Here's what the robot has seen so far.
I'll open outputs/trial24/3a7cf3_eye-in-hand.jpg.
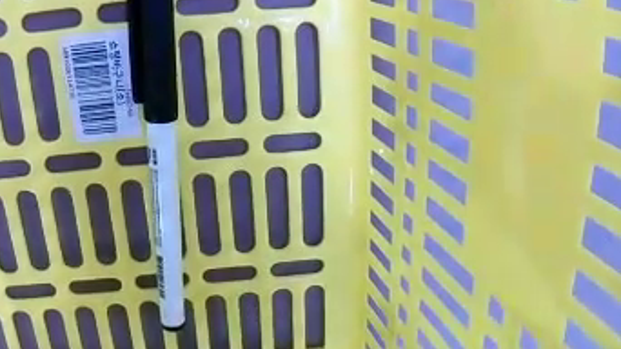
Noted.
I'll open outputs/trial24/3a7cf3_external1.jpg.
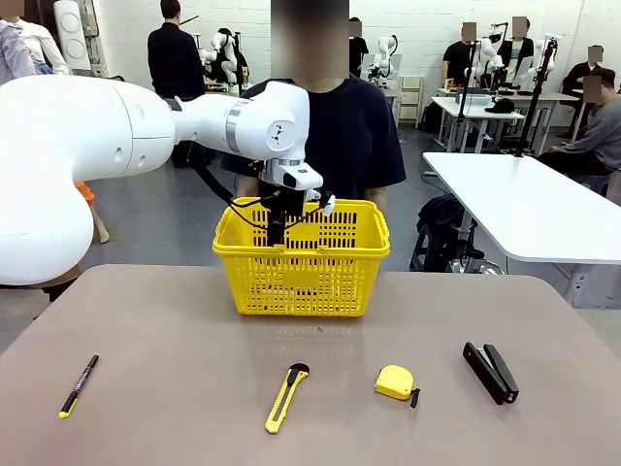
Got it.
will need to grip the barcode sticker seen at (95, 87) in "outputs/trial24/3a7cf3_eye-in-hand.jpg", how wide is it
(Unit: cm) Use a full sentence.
Width-wise, the barcode sticker seen at (95, 87) in "outputs/trial24/3a7cf3_eye-in-hand.jpg" comes in at 2.3 centimetres.

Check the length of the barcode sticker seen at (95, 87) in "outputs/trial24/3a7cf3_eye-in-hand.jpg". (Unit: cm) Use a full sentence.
The longest visible dimension of the barcode sticker seen at (95, 87) in "outputs/trial24/3a7cf3_eye-in-hand.jpg" is 4.0 centimetres.

